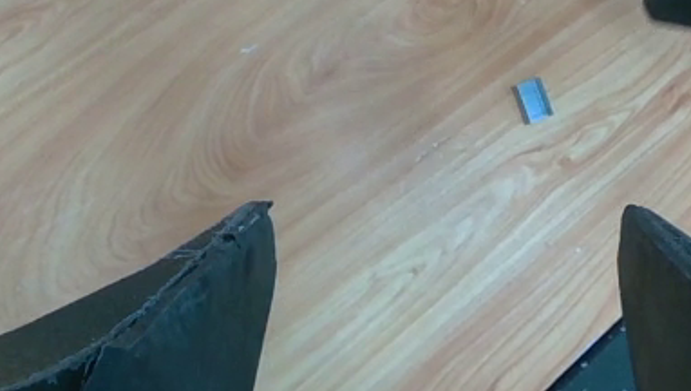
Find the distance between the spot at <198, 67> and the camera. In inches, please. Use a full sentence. The spot at <198, 67> lies at roughly 13 in from the camera.
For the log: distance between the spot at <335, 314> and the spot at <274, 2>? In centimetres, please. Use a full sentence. As the crow flies, the spot at <335, 314> to the spot at <274, 2> is 13 cm.
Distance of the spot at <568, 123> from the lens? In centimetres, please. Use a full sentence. The spot at <568, 123> appears at a camera distance of 36 cm.
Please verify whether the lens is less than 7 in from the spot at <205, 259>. Yes
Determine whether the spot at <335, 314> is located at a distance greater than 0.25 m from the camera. Yes
